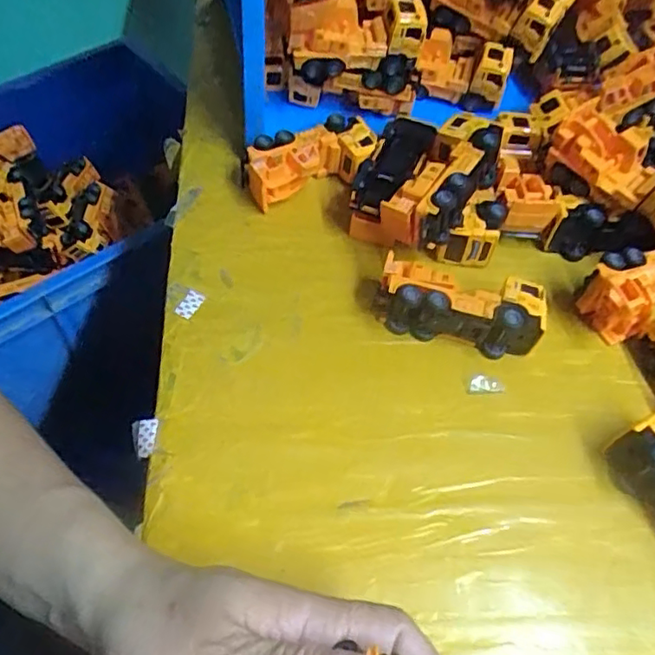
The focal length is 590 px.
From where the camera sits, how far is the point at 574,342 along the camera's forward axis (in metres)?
0.399

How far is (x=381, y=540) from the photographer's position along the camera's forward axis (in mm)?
315

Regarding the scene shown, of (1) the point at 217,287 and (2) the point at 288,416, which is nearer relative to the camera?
(2) the point at 288,416

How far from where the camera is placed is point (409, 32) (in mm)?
422

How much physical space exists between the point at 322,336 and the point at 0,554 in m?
0.215

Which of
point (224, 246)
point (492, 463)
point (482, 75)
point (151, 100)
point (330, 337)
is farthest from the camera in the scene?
point (151, 100)

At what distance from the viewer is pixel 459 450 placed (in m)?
0.350

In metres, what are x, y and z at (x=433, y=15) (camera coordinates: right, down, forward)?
(0.086, -0.256, 0.492)

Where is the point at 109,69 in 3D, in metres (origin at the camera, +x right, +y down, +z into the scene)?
(-0.301, -0.355, 0.797)

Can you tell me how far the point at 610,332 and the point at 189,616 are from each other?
1.038ft

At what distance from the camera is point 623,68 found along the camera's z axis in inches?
18.43

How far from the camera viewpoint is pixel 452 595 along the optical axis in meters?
0.303

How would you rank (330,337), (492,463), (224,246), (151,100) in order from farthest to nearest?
(151,100) → (224,246) → (330,337) → (492,463)

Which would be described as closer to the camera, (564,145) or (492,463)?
(492,463)

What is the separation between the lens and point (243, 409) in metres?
0.350

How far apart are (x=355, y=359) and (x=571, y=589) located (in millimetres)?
170

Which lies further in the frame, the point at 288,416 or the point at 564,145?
the point at 564,145

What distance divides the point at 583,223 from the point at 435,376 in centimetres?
16.2

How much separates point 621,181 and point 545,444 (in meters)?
0.197

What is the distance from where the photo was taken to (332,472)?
333 mm

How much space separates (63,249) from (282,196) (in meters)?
0.352

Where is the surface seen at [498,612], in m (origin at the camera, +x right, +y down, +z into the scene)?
(0.085, 0.143, 0.299)

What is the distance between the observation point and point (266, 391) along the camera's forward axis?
35.8 centimetres
